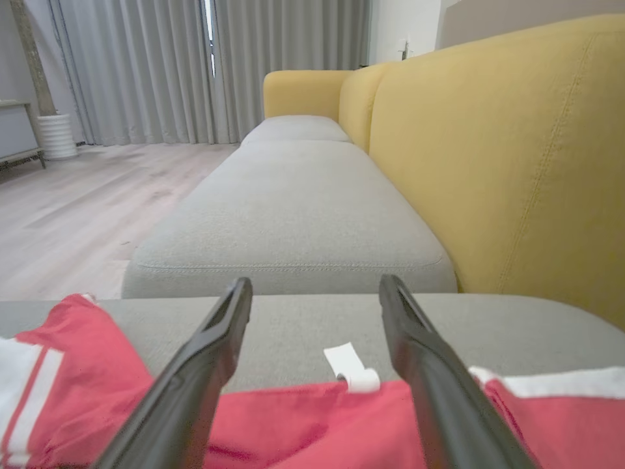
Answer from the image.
How much distance separates the camera from the spot at <43, 232>, in centimetres? No need to be exact.
approximately 140cm

What's the depth of the spot at <278, 374> in this frame, in centimetres? No need to be exact.
approximately 24cm

Using depth, how far is the spot at <153, 253> from the spot at <43, 232>, in centimetres? No need to be exact.
approximately 130cm

